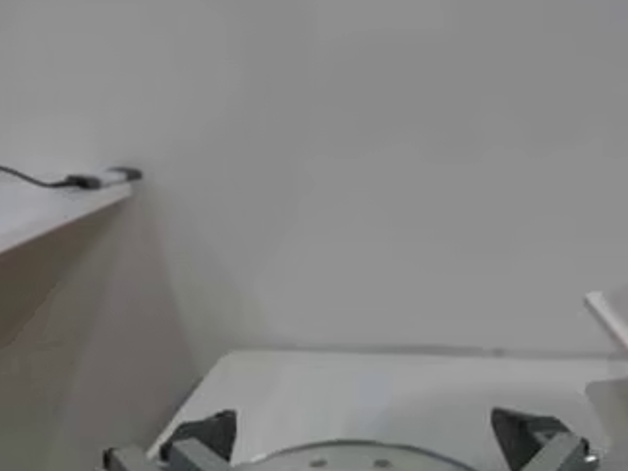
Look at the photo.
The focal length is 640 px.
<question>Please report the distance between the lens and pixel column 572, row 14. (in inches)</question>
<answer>25.0 in</answer>
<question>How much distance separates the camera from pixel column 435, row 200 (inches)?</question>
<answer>27.8 in</answer>
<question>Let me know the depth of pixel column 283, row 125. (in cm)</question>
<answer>72.7 cm</answer>
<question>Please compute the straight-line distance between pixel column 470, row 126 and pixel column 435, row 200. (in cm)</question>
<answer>8.6 cm</answer>
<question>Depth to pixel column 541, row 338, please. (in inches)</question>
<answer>28.0 in</answer>
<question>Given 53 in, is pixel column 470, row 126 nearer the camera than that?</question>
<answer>yep</answer>
